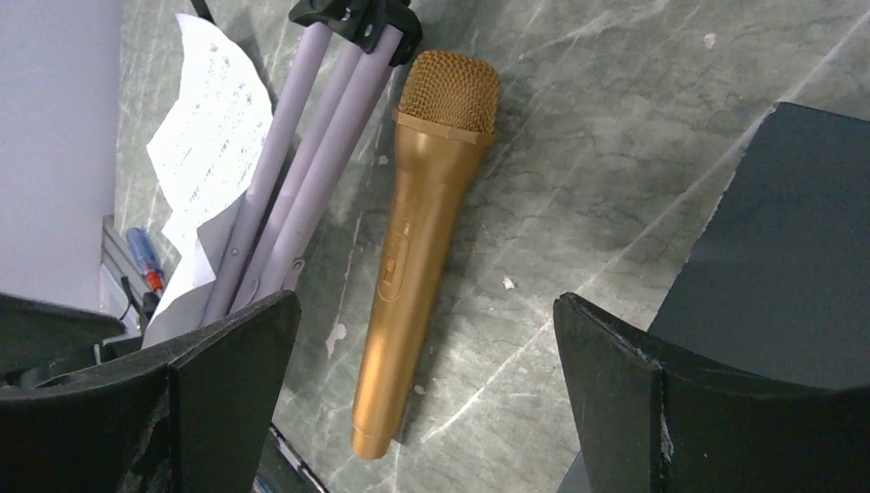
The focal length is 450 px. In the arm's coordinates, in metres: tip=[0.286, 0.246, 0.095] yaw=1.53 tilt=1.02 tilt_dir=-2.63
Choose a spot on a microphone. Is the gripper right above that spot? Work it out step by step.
Microphone: pixel (445, 115)
Where the gripper would land: (546, 275)
Gap right in the picture ≈ -0.025 m
Gap up in the picture ≈ 0.072 m
Picture right, in the arm's axes = (cos(yaw), sin(yaw)) = (cos(1.53), sin(1.53)) = (0.041, 0.999)
Picture up, in the arm's axes = (-sin(yaw), cos(yaw)) = (-0.999, 0.041)
Move = gap right × picture right + gap up × picture up = -0.025 × (0.041, 0.999) + 0.072 × (-0.999, 0.041) = (-0.073, -0.022) m
Target = tip + move = (0.286, 0.246) + (-0.073, -0.022) = (0.213, 0.224) m
Length of the move = √((-0.073)² + (-0.022)²) = 0.076 m
Lined up (within 0.02 m)? 0.076 ≥ 0.02, so no
